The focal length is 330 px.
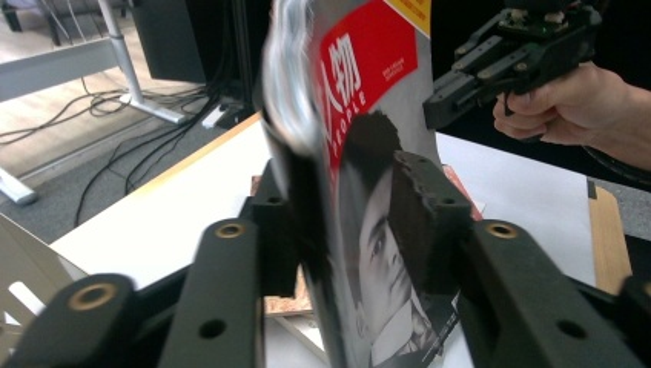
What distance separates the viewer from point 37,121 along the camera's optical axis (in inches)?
70.65

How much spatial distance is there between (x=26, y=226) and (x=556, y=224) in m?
1.621

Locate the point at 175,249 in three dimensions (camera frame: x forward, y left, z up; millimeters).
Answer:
(362, 163, -71)

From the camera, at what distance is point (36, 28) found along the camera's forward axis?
282.0 centimetres

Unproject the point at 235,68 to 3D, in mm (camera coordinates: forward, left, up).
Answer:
(1853, 497, 646)

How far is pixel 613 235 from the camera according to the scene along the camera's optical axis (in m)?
0.428

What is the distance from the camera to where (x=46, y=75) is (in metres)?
1.526

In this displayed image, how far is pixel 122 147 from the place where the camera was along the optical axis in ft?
5.381

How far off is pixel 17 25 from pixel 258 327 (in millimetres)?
4045

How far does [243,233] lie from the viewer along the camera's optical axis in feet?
0.244

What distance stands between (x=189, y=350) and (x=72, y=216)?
61.42 inches

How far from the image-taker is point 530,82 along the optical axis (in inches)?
9.29

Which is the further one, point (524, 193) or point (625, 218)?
point (625, 218)

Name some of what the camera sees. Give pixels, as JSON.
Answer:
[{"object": "cover", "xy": [361, 115]}]

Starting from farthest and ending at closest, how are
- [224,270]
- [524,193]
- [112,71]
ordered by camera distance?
[112,71]
[524,193]
[224,270]

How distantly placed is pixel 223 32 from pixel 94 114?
0.889 meters

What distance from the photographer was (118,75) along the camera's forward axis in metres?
2.274
